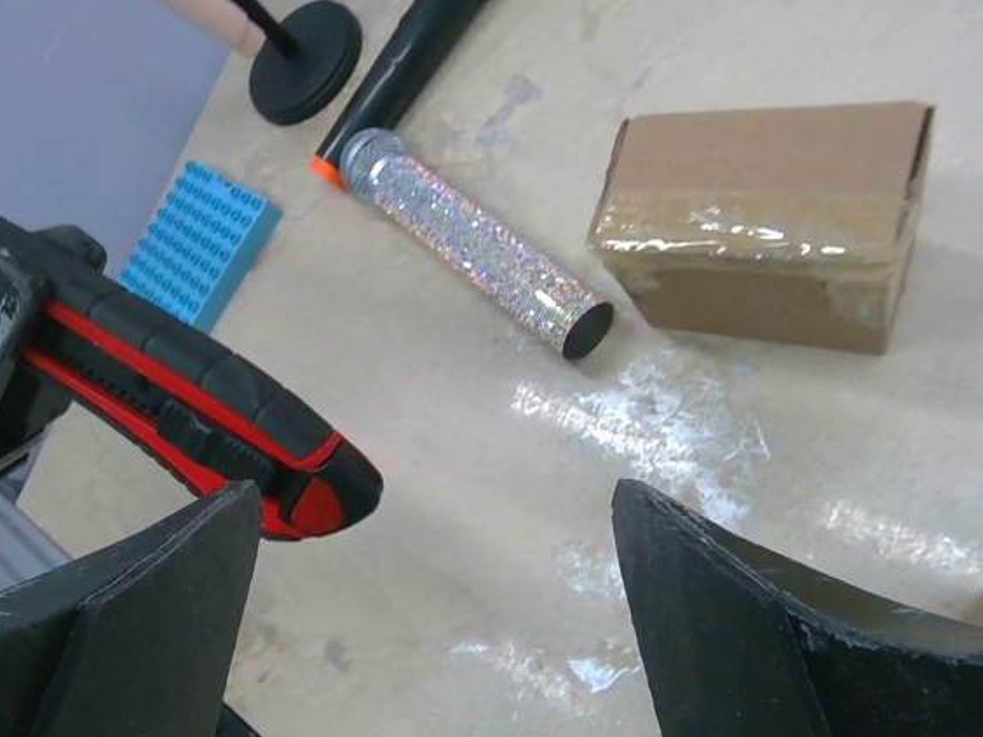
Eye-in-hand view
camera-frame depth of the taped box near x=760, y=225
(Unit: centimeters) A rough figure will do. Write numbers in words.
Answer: twenty-five centimetres
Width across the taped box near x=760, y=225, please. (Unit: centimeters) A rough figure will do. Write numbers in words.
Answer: eleven centimetres
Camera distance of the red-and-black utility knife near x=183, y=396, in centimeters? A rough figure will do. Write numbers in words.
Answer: seventeen centimetres
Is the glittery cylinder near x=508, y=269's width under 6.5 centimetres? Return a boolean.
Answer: true
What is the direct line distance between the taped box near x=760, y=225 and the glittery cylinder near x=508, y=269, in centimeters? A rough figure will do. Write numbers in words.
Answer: fifteen centimetres
